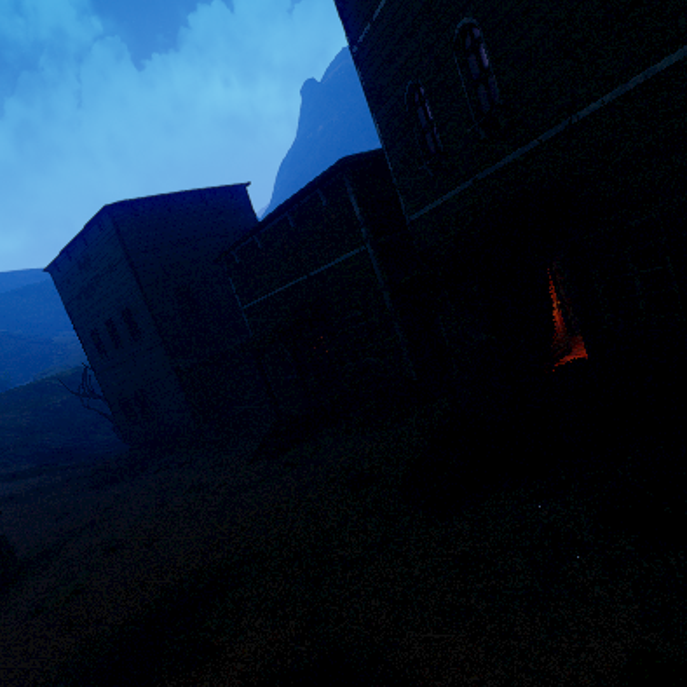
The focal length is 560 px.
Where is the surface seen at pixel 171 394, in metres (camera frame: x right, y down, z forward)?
(-8.04, 2.41, 25.07)

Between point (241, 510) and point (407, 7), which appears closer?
point (407, 7)

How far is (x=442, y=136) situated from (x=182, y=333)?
53.1ft

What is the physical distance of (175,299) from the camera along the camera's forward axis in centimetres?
2518

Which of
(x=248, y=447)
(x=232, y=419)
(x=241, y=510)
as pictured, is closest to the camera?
(x=241, y=510)

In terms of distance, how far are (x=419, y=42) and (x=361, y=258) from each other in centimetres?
578

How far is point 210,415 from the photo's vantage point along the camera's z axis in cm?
2479

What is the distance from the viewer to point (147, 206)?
2526 cm

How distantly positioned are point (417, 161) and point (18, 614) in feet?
43.8

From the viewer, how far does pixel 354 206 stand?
16.1m

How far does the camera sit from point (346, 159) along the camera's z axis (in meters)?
17.2

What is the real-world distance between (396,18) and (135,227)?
52.2 ft

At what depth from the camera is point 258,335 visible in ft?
59.9

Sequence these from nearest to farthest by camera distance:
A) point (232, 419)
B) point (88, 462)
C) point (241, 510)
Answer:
point (241, 510)
point (232, 419)
point (88, 462)

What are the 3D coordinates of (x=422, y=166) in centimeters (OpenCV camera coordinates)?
(158, -366, 1290)

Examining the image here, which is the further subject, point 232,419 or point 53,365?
point 53,365

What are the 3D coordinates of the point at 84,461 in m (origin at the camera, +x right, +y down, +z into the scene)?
(-16.63, 7.48, 33.28)

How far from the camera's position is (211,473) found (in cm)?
1797

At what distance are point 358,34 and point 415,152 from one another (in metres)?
3.08

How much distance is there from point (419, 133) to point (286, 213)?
6.22 metres

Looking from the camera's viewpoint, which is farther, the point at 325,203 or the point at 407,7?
the point at 325,203

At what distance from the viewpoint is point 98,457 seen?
3430cm

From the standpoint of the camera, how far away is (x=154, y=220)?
25.3m
